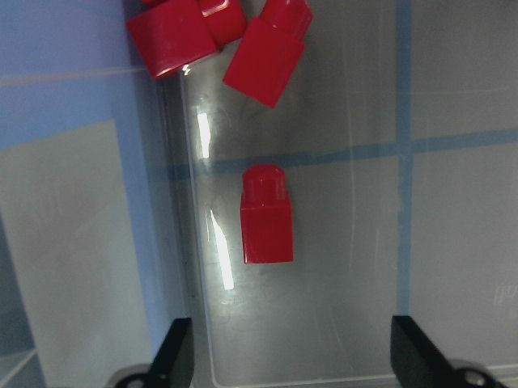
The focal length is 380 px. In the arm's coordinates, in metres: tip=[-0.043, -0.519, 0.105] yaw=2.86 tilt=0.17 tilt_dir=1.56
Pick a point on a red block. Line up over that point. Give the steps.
Red block: at (267, 224)
Spot straight below the gripper: (276, 258)
Gap right in the image ≈ -0.005 m
Gap up in the image ≈ 0.022 m
Image right, in the arm's axes = (cos(yaw), sin(yaw)) = (cos(2.86), sin(2.86)) = (-0.961, 0.278)
Image up, in the arm's axes = (-sin(yaw), cos(yaw)) = (-0.278, -0.961)
Move = gap right × image right + gap up × image up = -0.005 × (-0.961, 0.278) + 0.022 × (-0.278, -0.961) = (-0.001, -0.023) m
Goal = tip + move = (-0.043, -0.519) + (-0.001, -0.023) = (-0.044, -0.542) m
Length of the move = √((-0.001)² + (-0.023)²) = 0.023 m
Lined up already (within 0.02 m)? 0.023 ≥ 0.02, so no
